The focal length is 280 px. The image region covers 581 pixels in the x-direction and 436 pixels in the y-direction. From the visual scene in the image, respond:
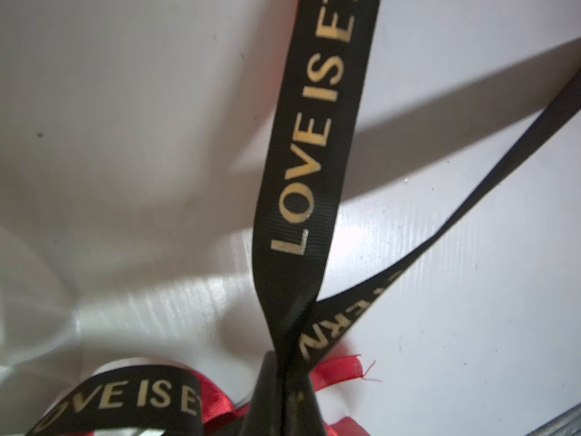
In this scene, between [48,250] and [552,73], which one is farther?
[552,73]

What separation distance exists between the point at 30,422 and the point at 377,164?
0.568ft

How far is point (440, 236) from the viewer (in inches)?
6.01

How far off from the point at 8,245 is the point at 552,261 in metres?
0.298

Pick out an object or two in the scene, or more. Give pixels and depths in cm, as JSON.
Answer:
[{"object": "black ribbon", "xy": [313, 134], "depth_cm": 9.0}]

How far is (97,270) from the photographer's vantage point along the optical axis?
9.9 centimetres

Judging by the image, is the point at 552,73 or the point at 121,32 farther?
the point at 552,73

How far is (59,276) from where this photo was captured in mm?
95

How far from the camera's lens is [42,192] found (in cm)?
8.6

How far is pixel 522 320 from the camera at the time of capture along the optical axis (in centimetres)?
21.2

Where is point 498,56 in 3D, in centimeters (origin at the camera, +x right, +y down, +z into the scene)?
(9.4, -6.9, 12.5)

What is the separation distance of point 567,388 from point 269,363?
365mm

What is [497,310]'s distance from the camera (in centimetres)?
19.6

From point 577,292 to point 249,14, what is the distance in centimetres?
30.2

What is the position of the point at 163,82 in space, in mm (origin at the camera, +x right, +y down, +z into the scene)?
(-41, -41, 87)

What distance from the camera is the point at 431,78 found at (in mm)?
118

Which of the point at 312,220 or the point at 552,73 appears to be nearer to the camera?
the point at 312,220

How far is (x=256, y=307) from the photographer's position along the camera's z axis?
5.04 inches
